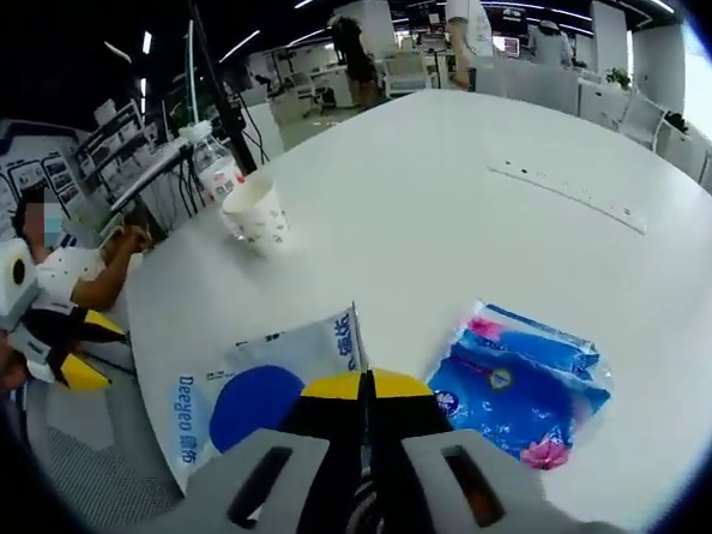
nearer the camera? the blue floral tissue pack located at column 518, row 382 or the point at column 566, row 235 The blue floral tissue pack located at column 518, row 382 is the nearer one.
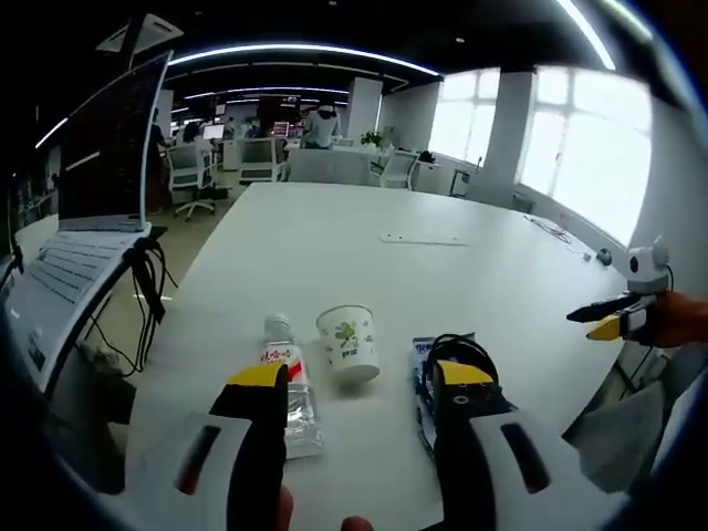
nearer the camera? the paper cup located at column 349, row 343 or the point at column 294, row 120 The paper cup located at column 349, row 343 is the nearer one.
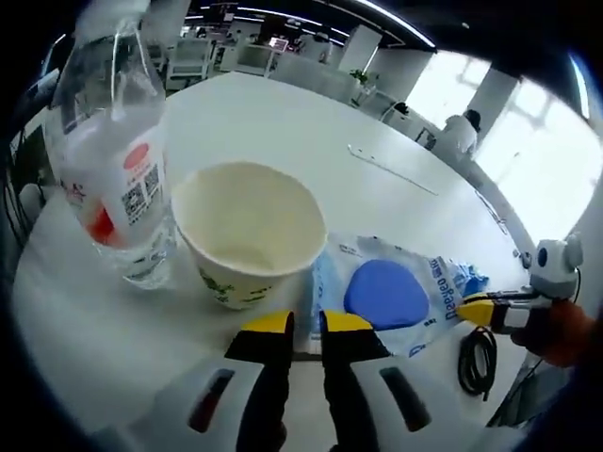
nearer the camera? the point at column 221, row 319 or the wipe packet located at column 396, row 297 The point at column 221, row 319 is the nearer one.
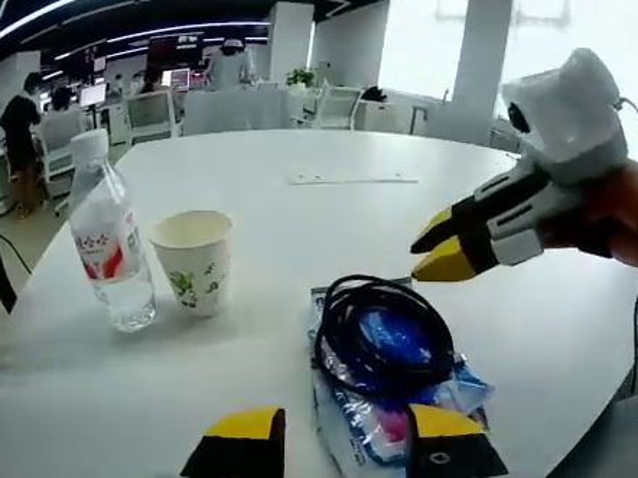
nearer the camera? the blue-and-white packet located at column 373, row 438 or the white round table located at column 308, row 221 The blue-and-white packet is the nearer one.
